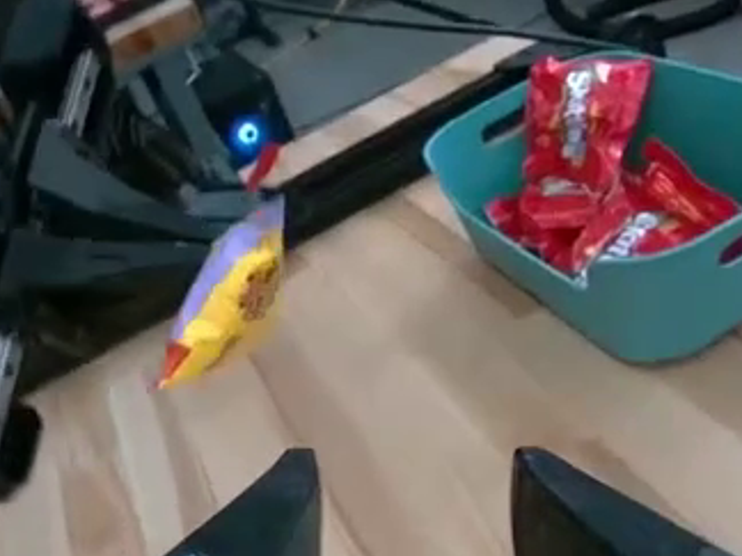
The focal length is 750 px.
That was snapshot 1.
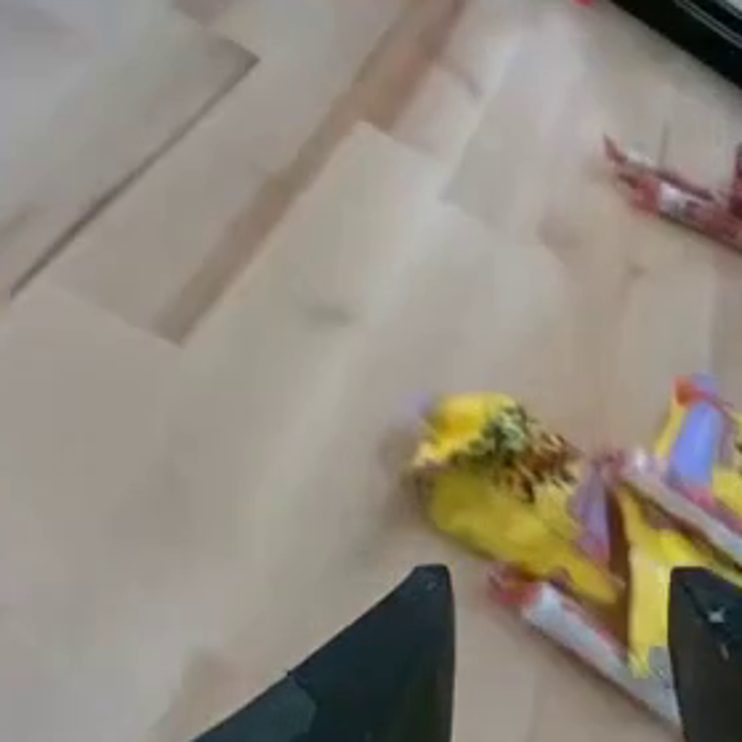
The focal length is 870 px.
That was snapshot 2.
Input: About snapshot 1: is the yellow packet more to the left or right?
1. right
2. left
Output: 2
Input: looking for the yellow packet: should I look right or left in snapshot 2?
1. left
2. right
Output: 2
